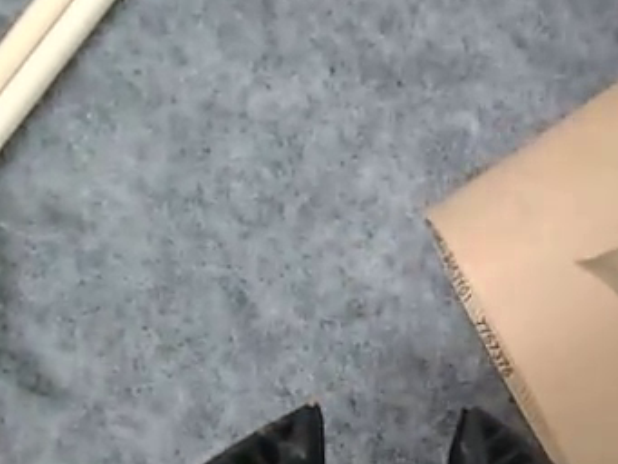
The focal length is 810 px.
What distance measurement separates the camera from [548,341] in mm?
107

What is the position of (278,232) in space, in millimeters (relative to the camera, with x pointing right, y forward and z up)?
(-6, 163, 0)

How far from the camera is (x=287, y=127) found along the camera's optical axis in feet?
0.547

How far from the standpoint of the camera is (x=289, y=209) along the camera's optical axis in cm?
16.4

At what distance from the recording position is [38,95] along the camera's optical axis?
16.7 cm

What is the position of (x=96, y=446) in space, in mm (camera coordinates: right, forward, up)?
(-40, 155, -40)

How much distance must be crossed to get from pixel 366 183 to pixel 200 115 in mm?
36

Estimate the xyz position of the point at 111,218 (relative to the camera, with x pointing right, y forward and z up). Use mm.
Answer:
(-38, 164, 2)

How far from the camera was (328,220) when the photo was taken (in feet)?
0.534

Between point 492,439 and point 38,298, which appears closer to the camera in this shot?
point 492,439

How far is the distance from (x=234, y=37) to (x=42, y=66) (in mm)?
37

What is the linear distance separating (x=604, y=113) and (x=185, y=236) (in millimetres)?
83

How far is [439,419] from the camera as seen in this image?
0.154m

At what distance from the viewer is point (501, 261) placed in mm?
112

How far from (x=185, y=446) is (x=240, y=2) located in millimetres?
89

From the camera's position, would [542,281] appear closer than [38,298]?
Yes

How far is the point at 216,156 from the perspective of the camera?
6.53 inches

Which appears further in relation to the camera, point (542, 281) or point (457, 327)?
point (457, 327)

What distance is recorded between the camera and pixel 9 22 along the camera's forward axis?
17.2 centimetres
